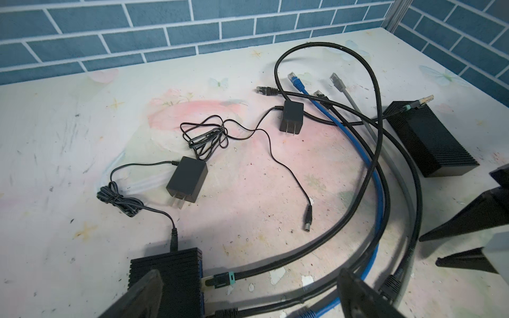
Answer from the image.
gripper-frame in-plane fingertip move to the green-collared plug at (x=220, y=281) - left 2.6 cm, then down 8.6 cm
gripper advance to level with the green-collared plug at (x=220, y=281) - 5.6 cm
